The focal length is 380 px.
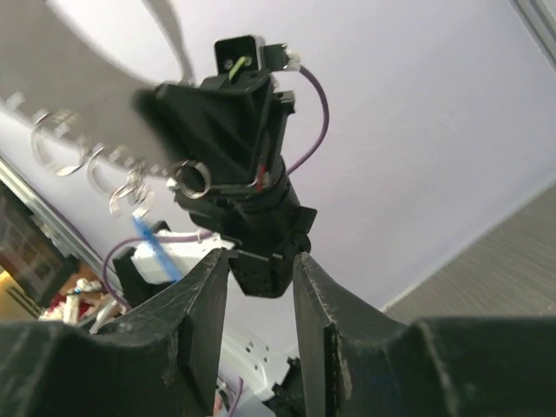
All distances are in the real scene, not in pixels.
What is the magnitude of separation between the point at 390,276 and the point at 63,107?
825 millimetres

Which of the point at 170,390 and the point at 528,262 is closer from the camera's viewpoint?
the point at 170,390

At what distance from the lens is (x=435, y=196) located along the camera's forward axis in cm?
83.3

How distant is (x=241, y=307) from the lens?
0.885 metres

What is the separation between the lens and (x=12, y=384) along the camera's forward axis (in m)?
0.030

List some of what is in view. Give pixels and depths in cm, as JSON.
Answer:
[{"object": "plate", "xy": [67, 79], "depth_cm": 14.8}]

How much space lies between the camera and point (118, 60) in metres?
0.759

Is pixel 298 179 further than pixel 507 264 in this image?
Yes

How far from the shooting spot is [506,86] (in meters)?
0.783

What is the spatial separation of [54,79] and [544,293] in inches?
25.64

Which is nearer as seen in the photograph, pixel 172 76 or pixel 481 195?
pixel 172 76

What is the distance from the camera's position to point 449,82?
781mm

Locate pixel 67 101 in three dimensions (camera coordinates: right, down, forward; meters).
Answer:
(-0.084, -0.043, 0.147)

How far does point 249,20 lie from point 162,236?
49.3cm

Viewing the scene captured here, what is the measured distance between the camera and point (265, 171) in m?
0.266

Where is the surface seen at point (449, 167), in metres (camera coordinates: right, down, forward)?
(0.369, -0.089, 0.820)

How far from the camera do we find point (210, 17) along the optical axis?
0.744 m

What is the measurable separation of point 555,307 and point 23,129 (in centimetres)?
99.4
